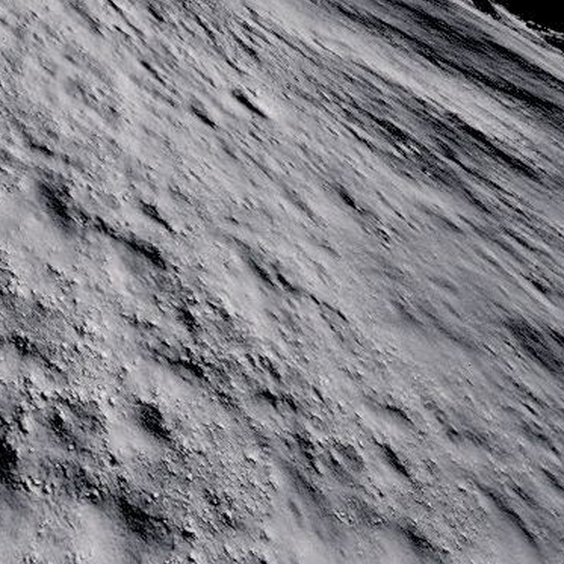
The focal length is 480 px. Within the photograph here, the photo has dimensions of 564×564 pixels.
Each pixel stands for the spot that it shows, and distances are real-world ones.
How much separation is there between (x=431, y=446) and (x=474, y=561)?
5.58 feet

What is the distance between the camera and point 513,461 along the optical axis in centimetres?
1041

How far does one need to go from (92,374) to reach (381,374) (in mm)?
5707

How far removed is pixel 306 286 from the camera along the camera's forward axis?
34.1 ft

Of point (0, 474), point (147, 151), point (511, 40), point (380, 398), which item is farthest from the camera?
point (511, 40)

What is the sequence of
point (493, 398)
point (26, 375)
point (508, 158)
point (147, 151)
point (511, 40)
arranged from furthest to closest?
1. point (511, 40)
2. point (508, 158)
3. point (493, 398)
4. point (147, 151)
5. point (26, 375)

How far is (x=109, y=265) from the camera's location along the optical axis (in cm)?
749

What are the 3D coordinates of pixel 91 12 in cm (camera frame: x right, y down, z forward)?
(-582, -827, 1328)

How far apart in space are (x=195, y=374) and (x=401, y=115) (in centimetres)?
2167

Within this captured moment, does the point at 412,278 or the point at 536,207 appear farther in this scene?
the point at 536,207

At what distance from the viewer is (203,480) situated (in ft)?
20.7

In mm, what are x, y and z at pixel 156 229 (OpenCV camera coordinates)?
(-2349, -990, 8746)

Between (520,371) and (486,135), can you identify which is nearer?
(520,371)

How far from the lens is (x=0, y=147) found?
7506mm

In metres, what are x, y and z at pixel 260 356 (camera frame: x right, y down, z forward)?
(-0.39, 1.19, 8.27)

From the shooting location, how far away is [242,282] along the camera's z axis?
364 inches

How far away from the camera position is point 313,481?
24.1ft

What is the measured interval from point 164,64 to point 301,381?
35.1 ft

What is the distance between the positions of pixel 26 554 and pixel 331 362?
227 inches

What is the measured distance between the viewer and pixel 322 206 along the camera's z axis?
1349 cm

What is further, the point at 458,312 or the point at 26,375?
the point at 458,312

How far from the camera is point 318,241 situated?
1201 cm

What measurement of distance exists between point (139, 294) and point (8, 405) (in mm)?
2680
